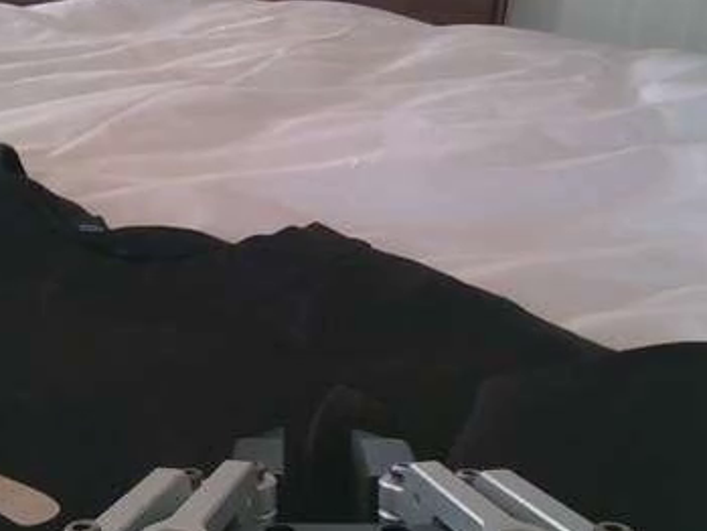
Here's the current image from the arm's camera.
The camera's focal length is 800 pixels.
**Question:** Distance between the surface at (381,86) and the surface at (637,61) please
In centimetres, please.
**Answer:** 51.8 centimetres

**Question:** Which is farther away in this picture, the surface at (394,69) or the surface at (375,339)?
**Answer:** The surface at (394,69)

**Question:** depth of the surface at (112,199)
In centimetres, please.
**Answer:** 39.3 centimetres

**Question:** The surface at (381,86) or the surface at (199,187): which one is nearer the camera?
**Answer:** The surface at (199,187)

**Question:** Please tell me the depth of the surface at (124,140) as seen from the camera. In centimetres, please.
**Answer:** 50.0 centimetres

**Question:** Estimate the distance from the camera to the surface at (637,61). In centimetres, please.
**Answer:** 113.2 centimetres

